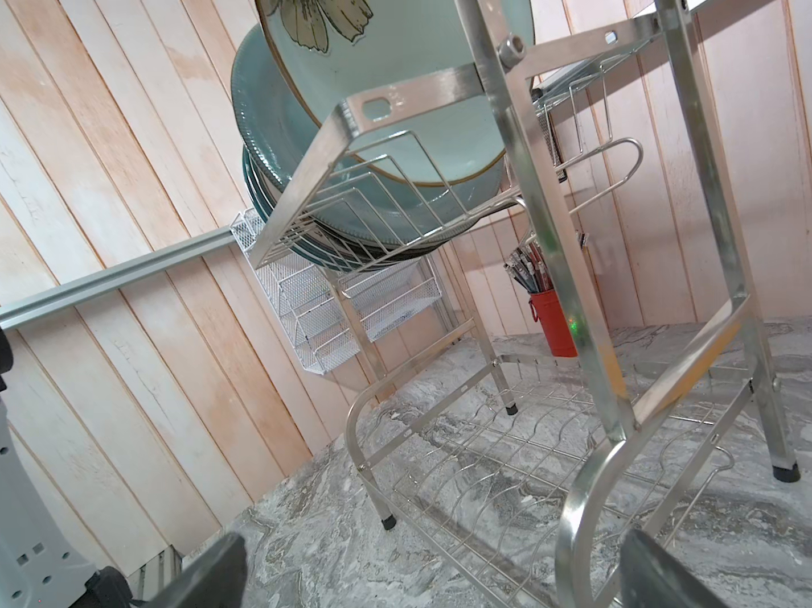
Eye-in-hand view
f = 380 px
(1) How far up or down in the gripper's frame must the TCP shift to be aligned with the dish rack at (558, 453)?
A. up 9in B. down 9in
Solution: B. down 9in
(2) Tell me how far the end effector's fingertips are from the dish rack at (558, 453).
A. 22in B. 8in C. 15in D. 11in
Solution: C. 15in
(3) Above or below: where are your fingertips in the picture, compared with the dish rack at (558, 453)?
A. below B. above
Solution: A. below
